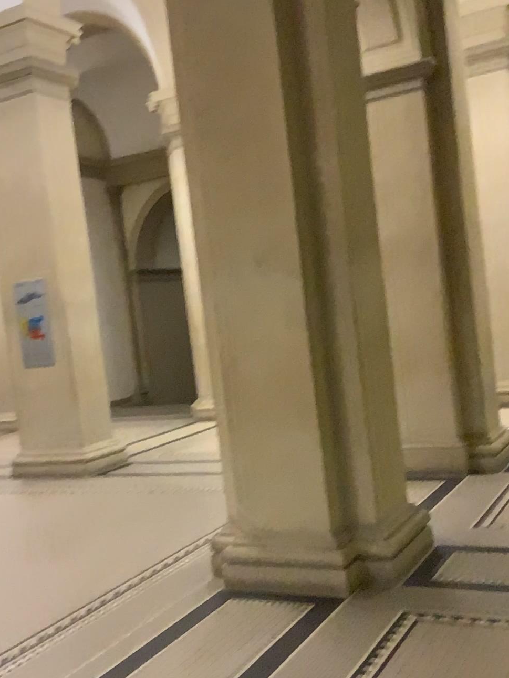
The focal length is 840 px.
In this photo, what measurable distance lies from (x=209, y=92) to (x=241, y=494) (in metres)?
2.13

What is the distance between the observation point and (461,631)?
3.59m

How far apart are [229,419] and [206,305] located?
63cm

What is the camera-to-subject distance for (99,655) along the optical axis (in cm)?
373

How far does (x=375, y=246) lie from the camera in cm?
466

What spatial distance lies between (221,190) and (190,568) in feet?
7.23

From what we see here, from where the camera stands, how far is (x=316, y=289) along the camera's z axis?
432 centimetres

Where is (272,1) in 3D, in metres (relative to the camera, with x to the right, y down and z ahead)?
(0.09, -1.70, 4.27)

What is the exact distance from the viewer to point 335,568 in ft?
14.0

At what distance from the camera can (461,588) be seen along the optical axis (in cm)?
413

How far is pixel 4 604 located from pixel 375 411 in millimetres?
2296

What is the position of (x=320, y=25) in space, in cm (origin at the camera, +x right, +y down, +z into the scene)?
(34, -161, 437)

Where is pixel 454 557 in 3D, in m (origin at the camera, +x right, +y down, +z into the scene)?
(1.09, 1.20, 4.62)

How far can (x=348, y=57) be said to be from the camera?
4493mm

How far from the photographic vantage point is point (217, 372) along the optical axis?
14.9 ft

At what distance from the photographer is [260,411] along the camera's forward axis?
4417 mm

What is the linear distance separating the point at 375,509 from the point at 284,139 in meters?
1.98
